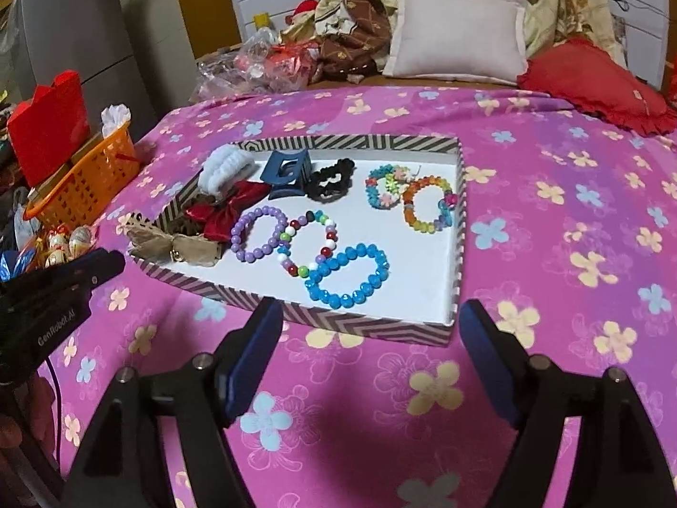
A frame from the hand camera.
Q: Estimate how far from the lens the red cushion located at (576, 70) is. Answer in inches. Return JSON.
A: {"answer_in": 18.4}
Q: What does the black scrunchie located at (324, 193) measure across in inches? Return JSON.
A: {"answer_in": 2.2}
